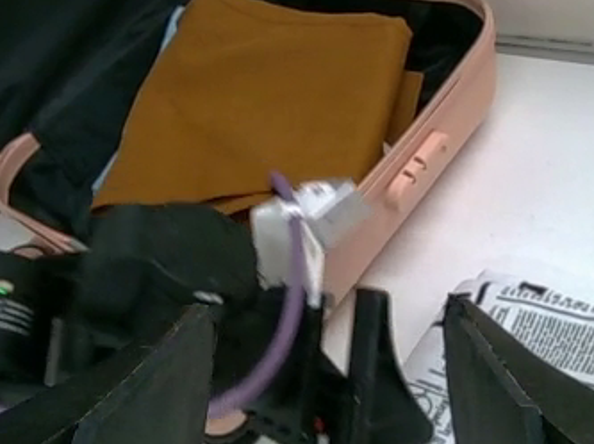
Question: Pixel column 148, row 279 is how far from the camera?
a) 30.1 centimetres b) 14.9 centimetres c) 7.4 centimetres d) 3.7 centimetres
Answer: a

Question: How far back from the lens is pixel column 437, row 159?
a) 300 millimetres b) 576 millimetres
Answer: b

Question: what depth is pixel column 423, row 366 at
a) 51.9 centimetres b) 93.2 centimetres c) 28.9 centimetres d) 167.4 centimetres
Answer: a

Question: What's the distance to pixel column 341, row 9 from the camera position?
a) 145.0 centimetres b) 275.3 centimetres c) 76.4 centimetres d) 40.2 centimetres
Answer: c

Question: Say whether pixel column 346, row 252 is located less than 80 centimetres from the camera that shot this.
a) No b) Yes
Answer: b

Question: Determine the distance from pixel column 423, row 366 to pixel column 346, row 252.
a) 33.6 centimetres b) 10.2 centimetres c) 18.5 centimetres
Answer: b

